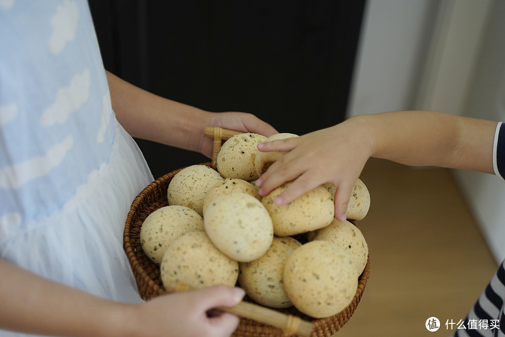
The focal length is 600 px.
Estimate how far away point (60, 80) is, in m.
0.562
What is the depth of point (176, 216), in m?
0.625
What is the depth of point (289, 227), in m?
0.587
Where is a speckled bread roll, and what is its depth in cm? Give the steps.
Position in the image: (196, 264)
Opposite edges: (163, 259), (238, 269)
Apparent size = √((238 - 163)² + (269 - 259)²) = 76 px
Real size ≈ 7.0 cm
Distance = focal length · real size / apparent size = 600 · 7.0 / 76 = 55.3 cm
